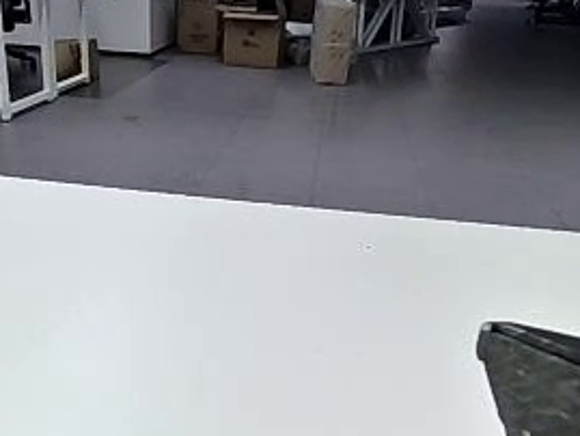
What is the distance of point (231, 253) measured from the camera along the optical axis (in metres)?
0.435

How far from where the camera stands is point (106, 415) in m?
0.277

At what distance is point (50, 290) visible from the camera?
0.379 meters

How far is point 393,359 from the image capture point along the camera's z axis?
13.15 inches

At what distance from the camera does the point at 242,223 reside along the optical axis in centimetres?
48.2

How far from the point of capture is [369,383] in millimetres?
314
